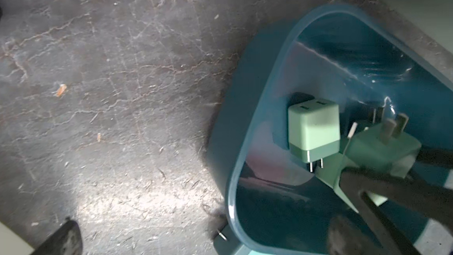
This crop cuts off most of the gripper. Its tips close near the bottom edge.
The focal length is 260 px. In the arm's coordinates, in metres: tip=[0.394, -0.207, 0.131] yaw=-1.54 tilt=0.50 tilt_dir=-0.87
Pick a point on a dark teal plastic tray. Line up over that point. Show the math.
Dark teal plastic tray: pixel (330, 56)
Where the gripper would land: (141, 142)
Offset right in the image ≈ 0.175 m
Offset up in the image ≈ 0.059 m
Image right, in the arm's axes = (cos(yaw), sin(yaw)) = (cos(-1.54), sin(-1.54)) = (0.031, -1.000)
Image up, in the arm's axes = (-sin(yaw), cos(yaw)) = (1.000, 0.031)
Move = offset right · image right + offset up · image up = 0.175 · (0.031, -1.000) + 0.059 · (1.000, 0.031) = (0.064, -0.173) m
New position = tip + move = (0.394, -0.207) + (0.064, -0.173) = (0.458, -0.380) m
Distance to move = √(0.064² + (-0.173)²) = 0.184 m
Lined up before moving (within 0.02 m)? 0.184 ≥ 0.02, so no
